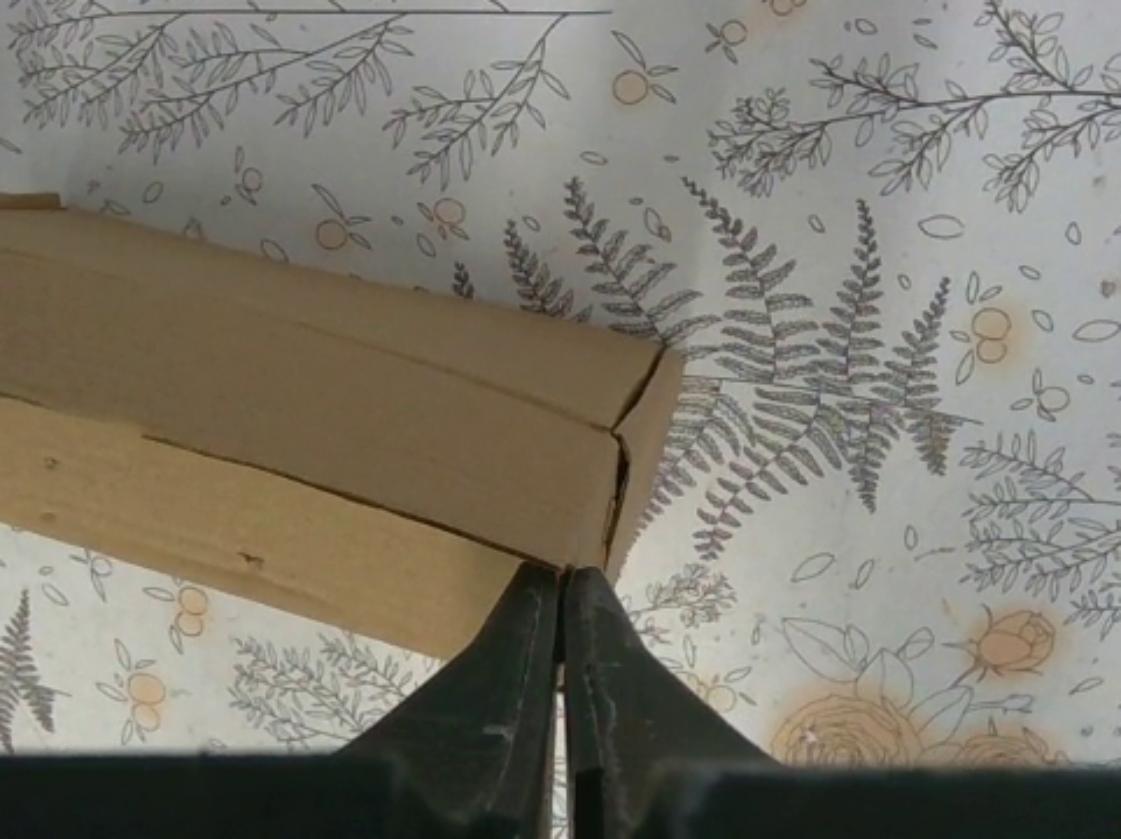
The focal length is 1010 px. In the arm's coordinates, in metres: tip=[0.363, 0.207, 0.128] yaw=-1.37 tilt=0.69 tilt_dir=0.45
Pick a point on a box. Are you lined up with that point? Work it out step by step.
Box: pixel (327, 441)
Spot straight below the gripper: (643, 460)
Error right in the image ≈ -0.038 m
Error up in the image ≈ 0.020 m
Image right, in the arm's axes = (cos(yaw), sin(yaw)) = (cos(-1.37), sin(-1.37)) = (0.199, -0.980)
Image up, in the arm's axes = (-sin(yaw), cos(yaw)) = (0.980, 0.199)
Move = error right × image right + error up × image up = -0.038 × (0.199, -0.980) + 0.020 × (0.980, 0.199) = (0.012, 0.041) m
New position = tip + move = (0.363, 0.207) + (0.012, 0.041) = (0.375, 0.248) m
Length of the move = √(0.012² + 0.041²) = 0.043 m
Lined up (within 0.02 m)? 0.043 ≥ 0.02, so no
